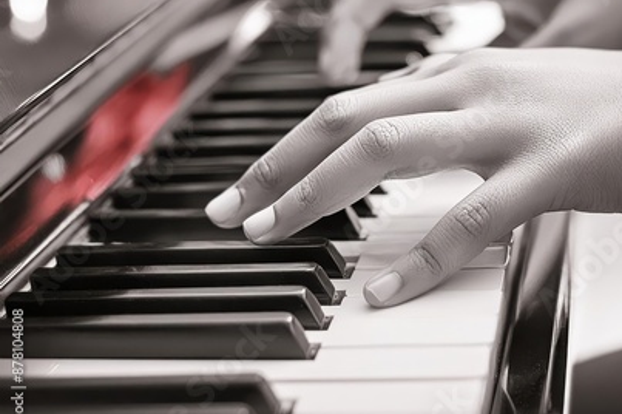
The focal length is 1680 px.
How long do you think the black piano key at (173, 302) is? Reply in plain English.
The longest visible dimension of the black piano key at (173, 302) is 0.096 metres.
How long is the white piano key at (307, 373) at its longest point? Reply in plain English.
End to end, the white piano key at (307, 373) spans about 0.134 metres.
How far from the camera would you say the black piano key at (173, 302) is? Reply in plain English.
Measured from the camera, the black piano key at (173, 302) is 0.518 metres away.
